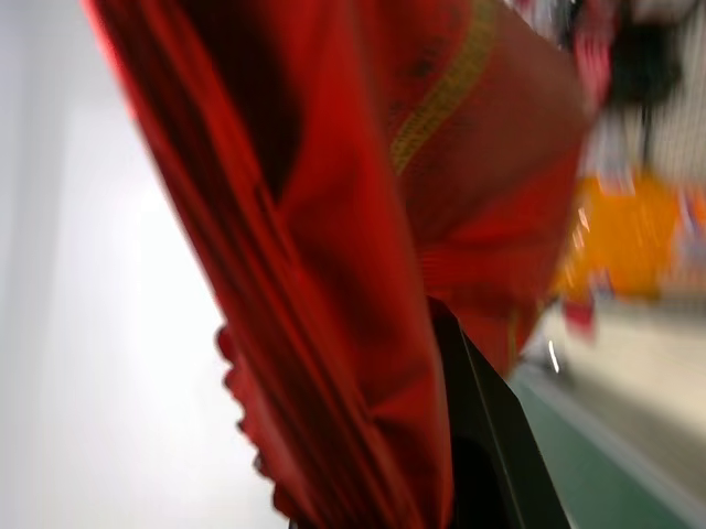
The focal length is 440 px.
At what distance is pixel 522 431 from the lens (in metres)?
0.065

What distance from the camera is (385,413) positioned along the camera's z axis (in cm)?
6.1

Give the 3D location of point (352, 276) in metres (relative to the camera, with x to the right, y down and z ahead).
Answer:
(0.000, 0.001, 0.064)

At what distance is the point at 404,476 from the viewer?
0.060 metres

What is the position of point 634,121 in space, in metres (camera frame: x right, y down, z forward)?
(0.252, -0.130, 0.388)

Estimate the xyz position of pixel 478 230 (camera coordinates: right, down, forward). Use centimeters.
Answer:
(3.1, -0.9, 10.8)

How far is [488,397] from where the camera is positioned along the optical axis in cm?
6.7

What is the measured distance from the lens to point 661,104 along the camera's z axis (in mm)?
375

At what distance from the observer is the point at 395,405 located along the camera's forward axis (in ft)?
0.199

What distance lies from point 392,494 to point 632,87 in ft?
1.420

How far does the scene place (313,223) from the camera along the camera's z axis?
6.3 centimetres

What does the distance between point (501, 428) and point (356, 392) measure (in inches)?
0.88

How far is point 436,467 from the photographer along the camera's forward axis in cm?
5.9

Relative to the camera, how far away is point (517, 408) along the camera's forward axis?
0.226 feet
